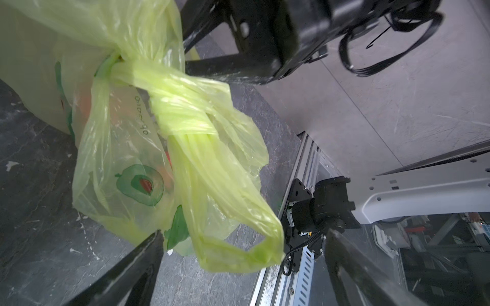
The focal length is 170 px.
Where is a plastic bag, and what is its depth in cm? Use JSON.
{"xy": [194, 198], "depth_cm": 9.5}
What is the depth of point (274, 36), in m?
0.090
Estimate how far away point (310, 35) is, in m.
0.074
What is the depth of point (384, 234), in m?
0.643
